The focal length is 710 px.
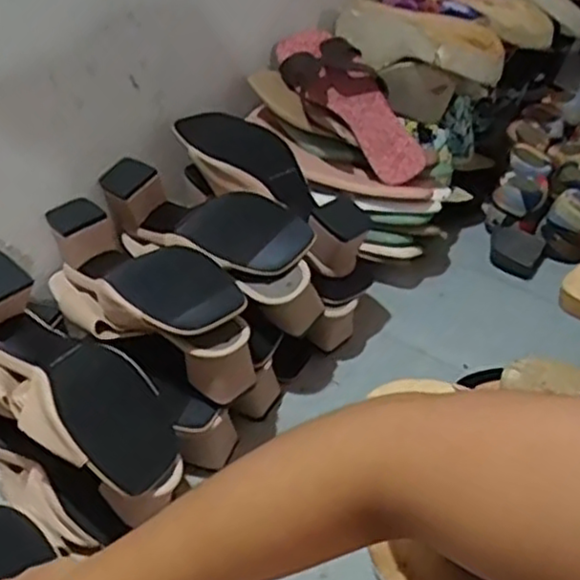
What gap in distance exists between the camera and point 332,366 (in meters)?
0.75

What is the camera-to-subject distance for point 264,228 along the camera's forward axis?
2.221ft

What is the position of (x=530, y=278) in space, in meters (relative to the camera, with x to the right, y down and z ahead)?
(0.281, -0.013, 0.828)

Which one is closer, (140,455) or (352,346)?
(140,455)

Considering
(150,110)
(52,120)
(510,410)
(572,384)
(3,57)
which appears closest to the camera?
(510,410)

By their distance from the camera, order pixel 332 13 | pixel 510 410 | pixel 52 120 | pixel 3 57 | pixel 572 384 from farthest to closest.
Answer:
1. pixel 332 13
2. pixel 52 120
3. pixel 3 57
4. pixel 572 384
5. pixel 510 410

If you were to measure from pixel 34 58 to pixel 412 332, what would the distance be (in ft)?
1.50

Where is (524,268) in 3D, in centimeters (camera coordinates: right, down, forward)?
(27.0, -2.5, 81.9)

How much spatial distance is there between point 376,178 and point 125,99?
28.3 cm

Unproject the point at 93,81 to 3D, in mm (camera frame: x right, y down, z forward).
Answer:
(-188, -199, 696)

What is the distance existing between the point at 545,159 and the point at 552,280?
0.17 meters

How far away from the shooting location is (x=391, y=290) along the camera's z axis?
0.83m

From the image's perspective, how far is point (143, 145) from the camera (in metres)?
0.77

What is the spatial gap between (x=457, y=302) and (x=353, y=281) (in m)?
0.16

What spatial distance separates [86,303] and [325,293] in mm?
228

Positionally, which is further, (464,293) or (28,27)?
(464,293)

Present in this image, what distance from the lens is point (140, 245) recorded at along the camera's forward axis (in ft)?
2.55

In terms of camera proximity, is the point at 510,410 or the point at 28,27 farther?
the point at 28,27

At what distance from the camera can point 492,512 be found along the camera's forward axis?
251mm

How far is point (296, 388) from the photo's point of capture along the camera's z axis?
28.52 inches

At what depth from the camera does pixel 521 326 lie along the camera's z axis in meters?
0.80

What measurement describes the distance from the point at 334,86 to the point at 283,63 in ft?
0.23

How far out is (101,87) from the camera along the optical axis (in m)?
0.70
